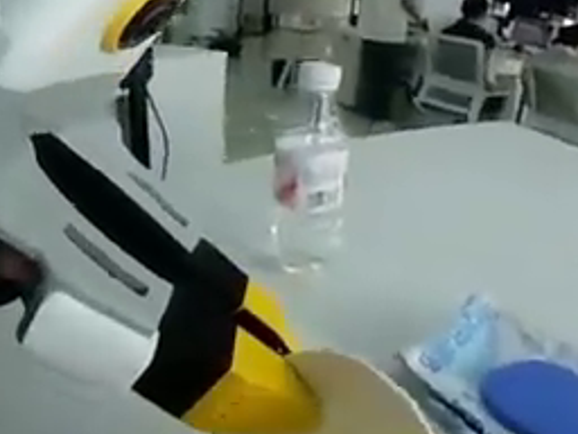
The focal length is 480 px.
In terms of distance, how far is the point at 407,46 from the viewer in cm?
352.6

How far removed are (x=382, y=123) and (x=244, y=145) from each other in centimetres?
119.8

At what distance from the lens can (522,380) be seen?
26.9 centimetres

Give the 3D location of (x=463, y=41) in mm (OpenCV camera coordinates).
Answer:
(994, -1108, 2662)

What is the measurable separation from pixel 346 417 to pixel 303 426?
1.4cm

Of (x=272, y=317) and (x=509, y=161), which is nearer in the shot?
(x=272, y=317)

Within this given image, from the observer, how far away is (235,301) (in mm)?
144

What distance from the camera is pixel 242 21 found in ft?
18.895

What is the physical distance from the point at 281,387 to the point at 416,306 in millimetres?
265

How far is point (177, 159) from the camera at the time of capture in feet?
6.828

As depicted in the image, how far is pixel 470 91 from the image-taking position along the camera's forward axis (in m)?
2.730

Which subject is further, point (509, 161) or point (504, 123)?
point (504, 123)

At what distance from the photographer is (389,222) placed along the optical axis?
51.1cm

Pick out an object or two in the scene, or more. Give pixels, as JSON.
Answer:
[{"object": "water bottle", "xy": [312, 193]}]

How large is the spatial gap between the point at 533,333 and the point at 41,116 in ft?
1.099

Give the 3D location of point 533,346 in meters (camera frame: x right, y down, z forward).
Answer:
(0.174, 0.090, 0.300)

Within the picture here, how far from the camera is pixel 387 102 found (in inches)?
149.10

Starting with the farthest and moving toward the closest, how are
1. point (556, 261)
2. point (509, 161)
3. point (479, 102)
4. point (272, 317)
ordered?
point (479, 102)
point (509, 161)
point (556, 261)
point (272, 317)
